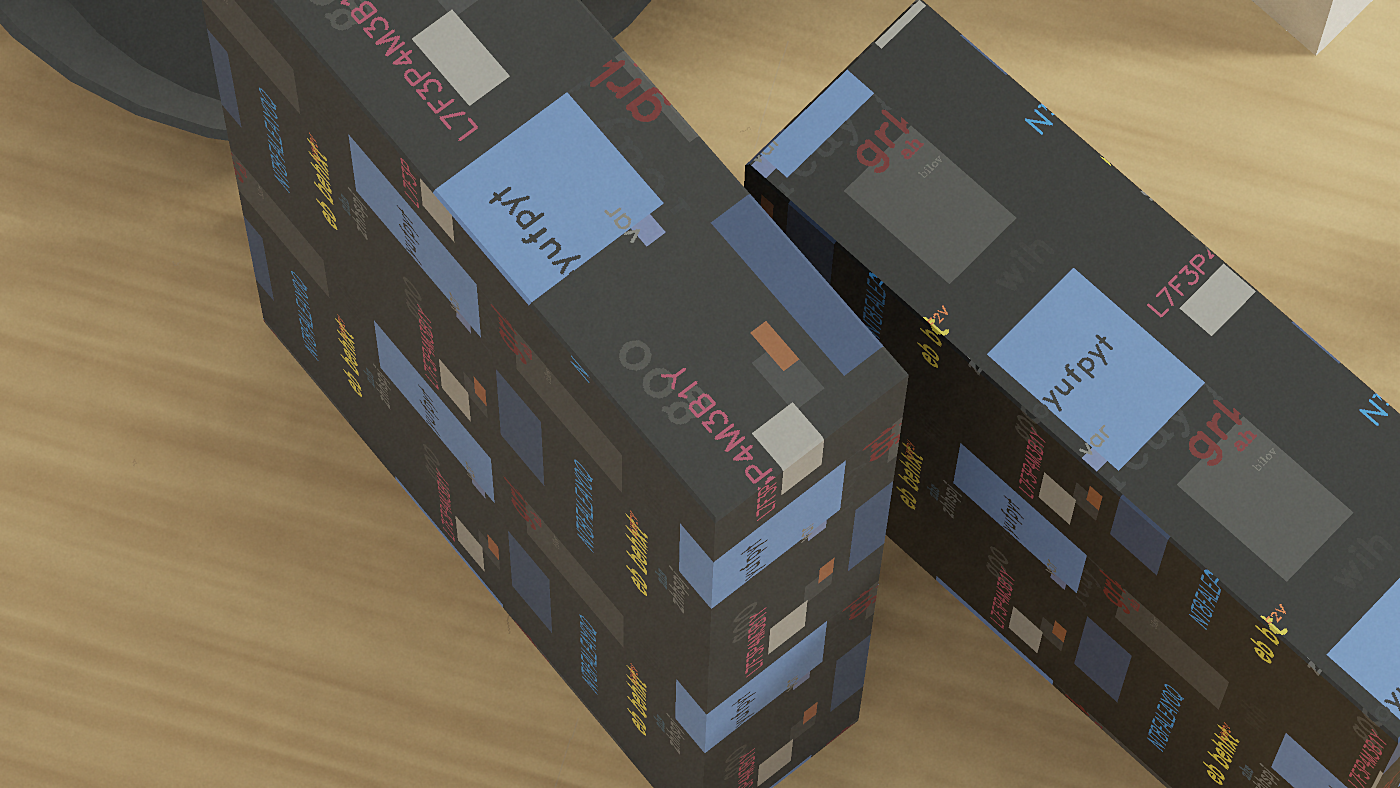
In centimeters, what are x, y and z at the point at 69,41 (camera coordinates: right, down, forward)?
(-17.6, -9.8, 142.7)

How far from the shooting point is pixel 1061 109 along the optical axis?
145.2cm

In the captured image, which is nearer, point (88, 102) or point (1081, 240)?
point (1081, 240)

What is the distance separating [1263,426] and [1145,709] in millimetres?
132

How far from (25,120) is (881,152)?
30.0 centimetres

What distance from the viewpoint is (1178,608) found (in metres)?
1.263

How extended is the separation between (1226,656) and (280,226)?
0.267 m

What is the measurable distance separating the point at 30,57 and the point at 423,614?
0.201 metres

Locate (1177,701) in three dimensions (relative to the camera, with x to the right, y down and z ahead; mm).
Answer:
(123, 79, 1320)

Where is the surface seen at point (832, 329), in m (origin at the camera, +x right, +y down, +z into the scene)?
(0.029, -0.014, 1.135)

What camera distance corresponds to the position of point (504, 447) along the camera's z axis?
1.259m

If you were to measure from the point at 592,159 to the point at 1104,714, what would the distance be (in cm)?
29.9

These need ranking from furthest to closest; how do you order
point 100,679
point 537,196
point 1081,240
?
point 100,679
point 1081,240
point 537,196

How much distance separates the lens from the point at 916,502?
1363 mm

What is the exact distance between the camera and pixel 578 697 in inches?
54.72

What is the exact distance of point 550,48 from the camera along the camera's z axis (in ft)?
3.796

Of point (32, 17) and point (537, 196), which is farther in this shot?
point (32, 17)

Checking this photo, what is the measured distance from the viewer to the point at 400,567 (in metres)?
1.404

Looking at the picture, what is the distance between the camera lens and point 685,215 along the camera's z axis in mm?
1144

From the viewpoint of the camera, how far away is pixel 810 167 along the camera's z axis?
1261 mm

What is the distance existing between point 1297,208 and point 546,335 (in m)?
0.366

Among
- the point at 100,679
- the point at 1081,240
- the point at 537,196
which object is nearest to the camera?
the point at 537,196

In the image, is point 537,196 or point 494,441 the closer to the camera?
point 537,196
